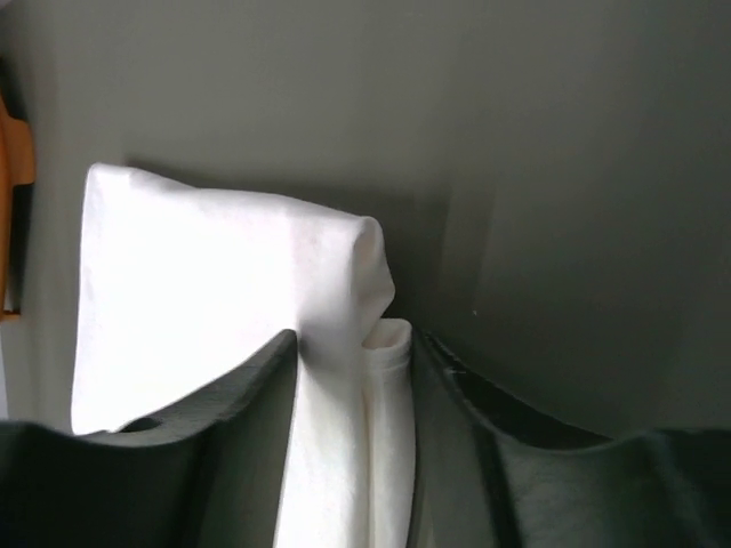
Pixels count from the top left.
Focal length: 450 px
<question>Find the depth of the spot at 431,118.</question>
<answer>139 millimeters</answer>
<question>Which of these is closer to the viewer: the spot at 455,422 or the spot at 378,522?</question>
<answer>The spot at 455,422</answer>
<question>What depth would a depth sensor at the camera report for the spot at 209,183?</question>
<answer>234 millimeters</answer>
<question>What's the as-the-crow-flies distance from the spot at 209,183 to the spot at 470,438?</question>
<answer>203 millimeters</answer>
<question>Which is nearer in depth, the spot at 470,438 or the spot at 307,420?</question>
<answer>The spot at 470,438</answer>
